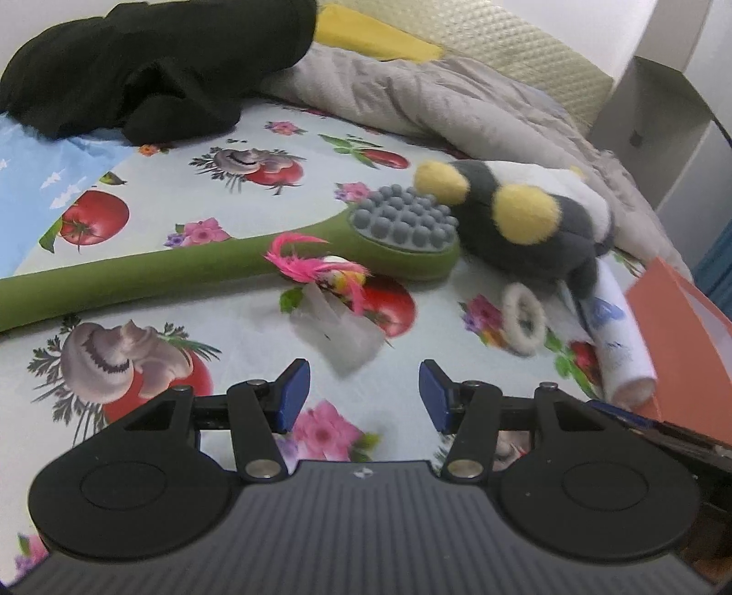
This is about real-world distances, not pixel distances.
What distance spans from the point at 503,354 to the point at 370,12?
1.829 metres

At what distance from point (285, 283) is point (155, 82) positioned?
30.4 centimetres

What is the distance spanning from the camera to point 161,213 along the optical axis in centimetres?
25.8

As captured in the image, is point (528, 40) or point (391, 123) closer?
point (391, 123)

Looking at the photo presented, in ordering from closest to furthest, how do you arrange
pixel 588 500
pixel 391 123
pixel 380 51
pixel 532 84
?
pixel 588 500 → pixel 391 123 → pixel 380 51 → pixel 532 84

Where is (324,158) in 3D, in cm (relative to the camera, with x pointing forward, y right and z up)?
(40.2, -5.1, 16.2)

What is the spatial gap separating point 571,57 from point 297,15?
70.03 inches

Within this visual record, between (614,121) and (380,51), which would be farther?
(614,121)

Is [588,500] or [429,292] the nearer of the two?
[588,500]

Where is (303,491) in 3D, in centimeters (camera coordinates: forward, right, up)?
(5.2, -1.1, -3.6)

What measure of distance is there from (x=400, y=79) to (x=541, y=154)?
0.940ft

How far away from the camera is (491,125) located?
1.716ft

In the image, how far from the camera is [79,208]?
8.69 inches

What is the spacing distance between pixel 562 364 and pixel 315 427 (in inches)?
9.87

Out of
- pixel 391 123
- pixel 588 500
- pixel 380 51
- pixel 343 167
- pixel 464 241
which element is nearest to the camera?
pixel 588 500

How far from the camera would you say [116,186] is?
0.256m

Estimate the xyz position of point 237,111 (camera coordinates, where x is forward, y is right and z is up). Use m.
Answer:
(0.383, -0.168, 0.233)

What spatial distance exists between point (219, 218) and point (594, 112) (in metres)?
2.131

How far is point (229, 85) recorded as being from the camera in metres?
0.370

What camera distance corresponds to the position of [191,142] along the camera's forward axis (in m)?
0.348

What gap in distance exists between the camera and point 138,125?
0.957ft

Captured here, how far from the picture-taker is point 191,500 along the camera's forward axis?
0.045 meters

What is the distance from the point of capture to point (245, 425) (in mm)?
75
